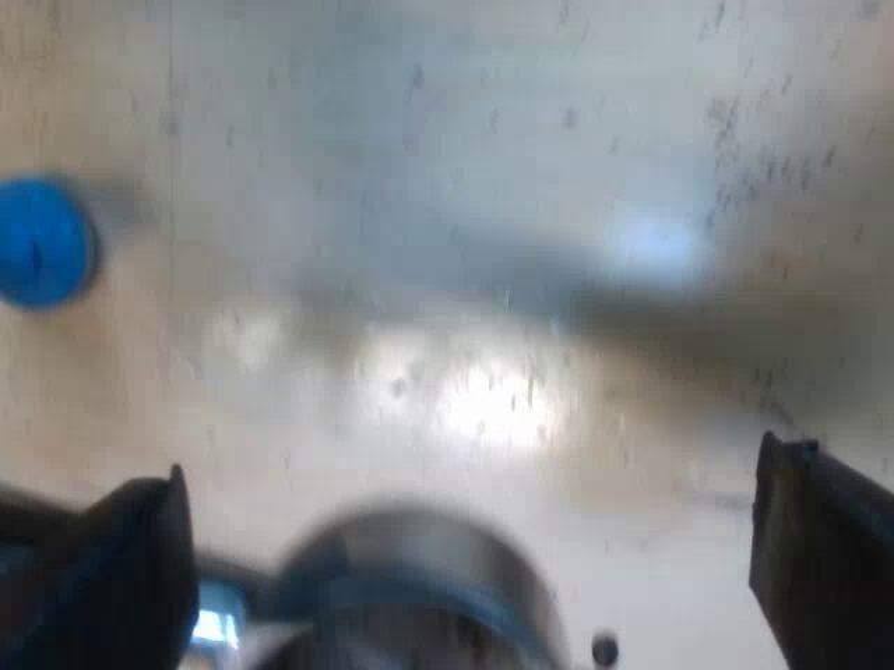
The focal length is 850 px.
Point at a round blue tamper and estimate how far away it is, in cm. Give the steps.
Pixel: (42, 240)
Opposite edges: (50, 176), (50, 307)
Span in the image = 307 - 176 = 131 px
True span: about 5.1 cm
Distance = focal length * true span / span in the image = 850 * 5.1 / 131 = 33.1 cm
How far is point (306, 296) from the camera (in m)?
0.30
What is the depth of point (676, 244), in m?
0.26
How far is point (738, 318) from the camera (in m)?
0.26
